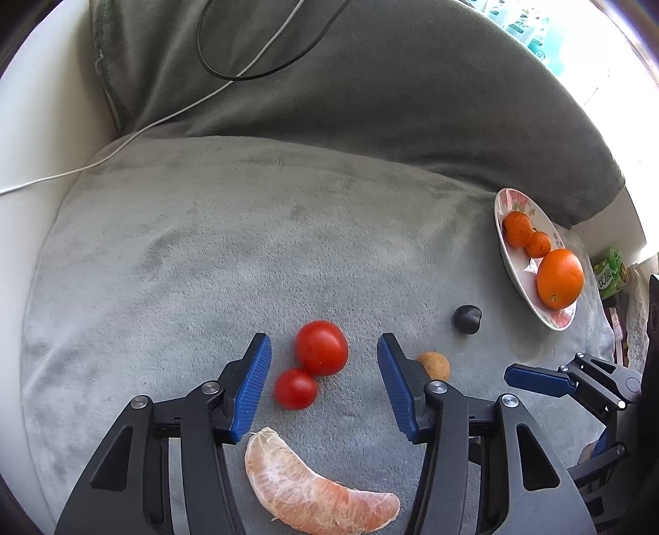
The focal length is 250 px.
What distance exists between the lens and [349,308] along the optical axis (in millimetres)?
169

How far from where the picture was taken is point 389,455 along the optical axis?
131 millimetres

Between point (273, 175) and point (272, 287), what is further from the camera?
point (273, 175)

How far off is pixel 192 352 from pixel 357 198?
0.563ft

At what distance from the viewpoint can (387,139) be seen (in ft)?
0.826

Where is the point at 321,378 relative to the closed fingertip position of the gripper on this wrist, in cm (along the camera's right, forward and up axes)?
(-0.2, 1.7, -3.0)

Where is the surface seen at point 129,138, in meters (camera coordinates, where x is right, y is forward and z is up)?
(-0.212, 0.183, 0.147)

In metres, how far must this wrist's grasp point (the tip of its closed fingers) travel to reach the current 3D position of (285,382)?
0.032

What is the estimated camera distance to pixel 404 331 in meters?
0.169

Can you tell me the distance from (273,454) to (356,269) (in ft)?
0.440

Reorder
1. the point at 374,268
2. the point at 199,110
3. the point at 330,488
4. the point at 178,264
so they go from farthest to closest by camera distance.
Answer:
1. the point at 199,110
2. the point at 374,268
3. the point at 178,264
4. the point at 330,488

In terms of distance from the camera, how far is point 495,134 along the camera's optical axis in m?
0.216

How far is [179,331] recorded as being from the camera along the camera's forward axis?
13.7 cm

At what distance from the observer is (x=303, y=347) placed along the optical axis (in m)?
0.134

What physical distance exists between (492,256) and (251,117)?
0.284m

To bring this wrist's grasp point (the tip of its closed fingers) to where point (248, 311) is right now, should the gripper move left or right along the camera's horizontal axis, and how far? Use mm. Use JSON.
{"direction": "left", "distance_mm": 48}

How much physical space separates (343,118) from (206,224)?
0.172 m

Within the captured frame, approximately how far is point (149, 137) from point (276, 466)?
0.306m

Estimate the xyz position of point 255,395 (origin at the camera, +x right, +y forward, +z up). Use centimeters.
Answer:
(-2.7, 8.7, -4.7)

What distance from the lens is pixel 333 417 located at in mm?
138

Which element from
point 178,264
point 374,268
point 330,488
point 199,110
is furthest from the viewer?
point 199,110

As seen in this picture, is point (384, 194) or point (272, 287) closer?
point (272, 287)

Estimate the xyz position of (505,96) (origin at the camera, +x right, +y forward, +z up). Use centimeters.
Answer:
(19.2, 16.6, 18.9)

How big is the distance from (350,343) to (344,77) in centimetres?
22.5

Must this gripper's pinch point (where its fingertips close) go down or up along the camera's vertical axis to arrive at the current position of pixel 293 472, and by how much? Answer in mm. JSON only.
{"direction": "down", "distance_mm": 75}

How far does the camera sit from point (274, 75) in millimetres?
182
